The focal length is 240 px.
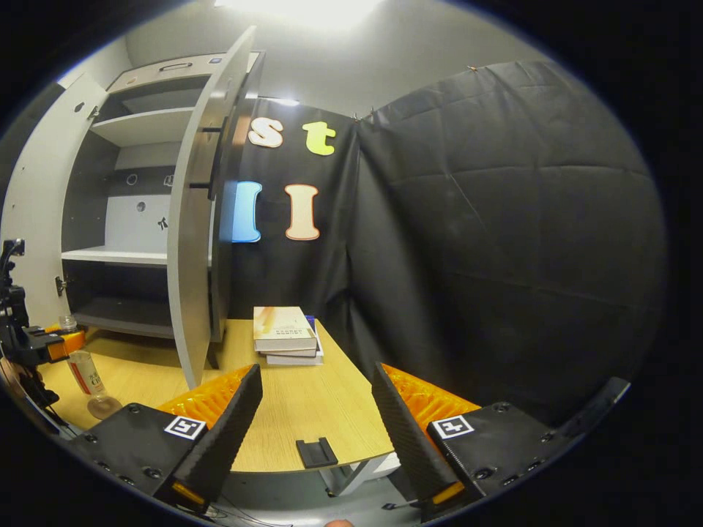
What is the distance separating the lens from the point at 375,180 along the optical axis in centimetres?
108.7

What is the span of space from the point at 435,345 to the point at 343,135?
1326 millimetres

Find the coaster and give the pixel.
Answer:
[102, 408]

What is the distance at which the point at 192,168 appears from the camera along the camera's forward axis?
22.8 cm

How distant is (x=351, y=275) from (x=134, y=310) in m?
0.99

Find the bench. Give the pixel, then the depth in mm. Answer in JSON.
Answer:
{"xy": [301, 416], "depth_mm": 407}

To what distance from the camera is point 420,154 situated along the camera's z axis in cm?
84.7

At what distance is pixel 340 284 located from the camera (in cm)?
116.6

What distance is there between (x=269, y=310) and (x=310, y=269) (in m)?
0.39

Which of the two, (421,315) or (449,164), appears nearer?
(449,164)

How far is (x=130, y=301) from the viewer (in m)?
0.49

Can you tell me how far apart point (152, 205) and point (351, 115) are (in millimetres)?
1328

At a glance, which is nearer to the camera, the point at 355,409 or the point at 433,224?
the point at 355,409

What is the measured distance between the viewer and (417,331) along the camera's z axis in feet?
2.85

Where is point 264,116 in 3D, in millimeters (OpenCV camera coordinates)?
(-413, -886, 905)

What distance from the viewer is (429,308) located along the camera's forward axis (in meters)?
0.84

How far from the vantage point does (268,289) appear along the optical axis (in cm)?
99.5

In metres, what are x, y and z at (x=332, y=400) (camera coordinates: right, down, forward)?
(-0.034, 0.396, 0.489)

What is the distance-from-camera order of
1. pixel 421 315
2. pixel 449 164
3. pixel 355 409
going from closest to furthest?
pixel 355 409 → pixel 449 164 → pixel 421 315
